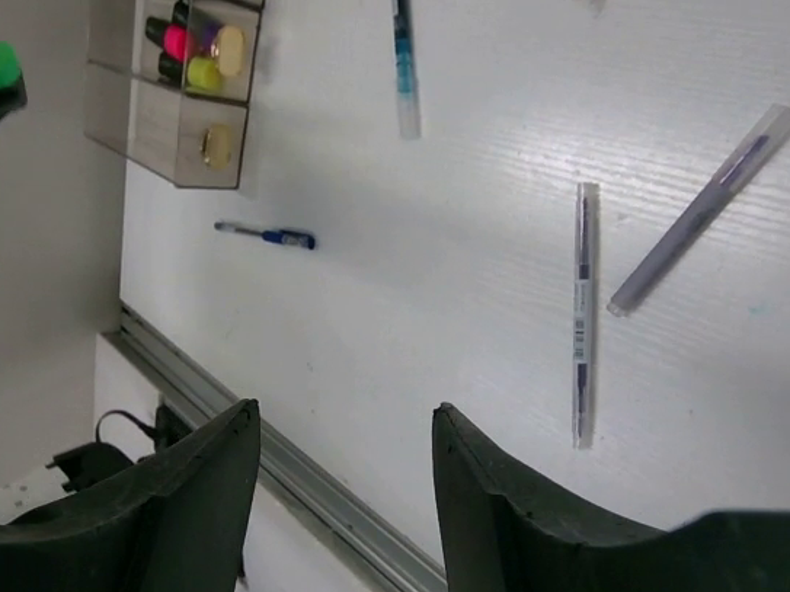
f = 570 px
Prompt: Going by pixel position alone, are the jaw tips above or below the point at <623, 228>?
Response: In the image, the jaw tips are below the point at <623, 228>.

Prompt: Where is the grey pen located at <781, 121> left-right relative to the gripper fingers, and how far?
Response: Roughly 19.1 centimetres right.

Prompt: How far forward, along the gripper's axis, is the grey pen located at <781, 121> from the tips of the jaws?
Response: Close to 15.8 centimetres.

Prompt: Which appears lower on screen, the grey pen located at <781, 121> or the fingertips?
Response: The fingertips are lower in the shot.

